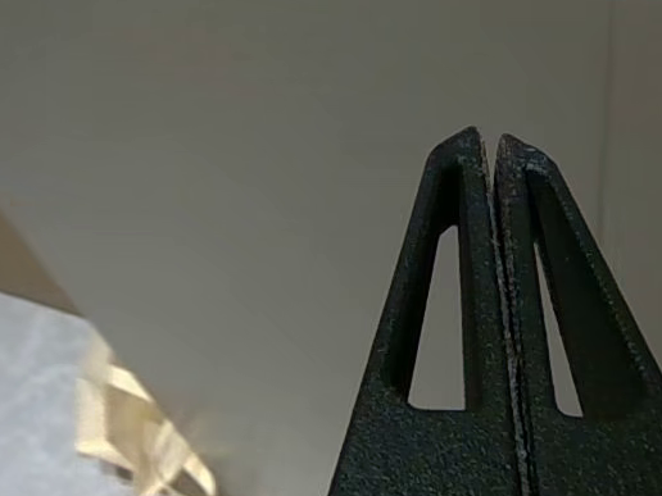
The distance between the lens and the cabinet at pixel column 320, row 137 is 42cm.
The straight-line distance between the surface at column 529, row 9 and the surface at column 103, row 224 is 45cm.
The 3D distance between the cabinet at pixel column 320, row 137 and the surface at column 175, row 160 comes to 13cm.
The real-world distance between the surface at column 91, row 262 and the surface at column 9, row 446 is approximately 70cm.
